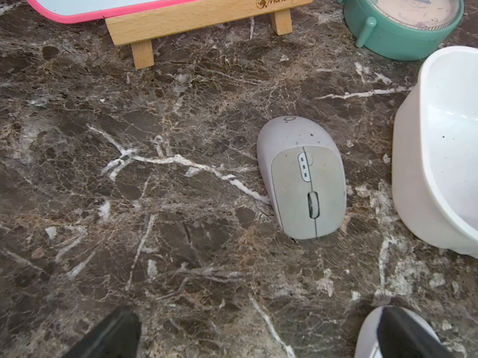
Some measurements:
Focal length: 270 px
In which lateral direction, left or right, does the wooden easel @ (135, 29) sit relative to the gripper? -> Left
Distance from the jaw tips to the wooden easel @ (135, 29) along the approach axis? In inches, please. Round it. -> 7 inches
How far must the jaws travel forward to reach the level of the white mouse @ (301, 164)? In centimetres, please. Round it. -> 12 centimetres
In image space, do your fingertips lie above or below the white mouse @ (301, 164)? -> Below
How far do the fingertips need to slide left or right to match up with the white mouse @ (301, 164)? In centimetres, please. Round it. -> Right by 3 centimetres
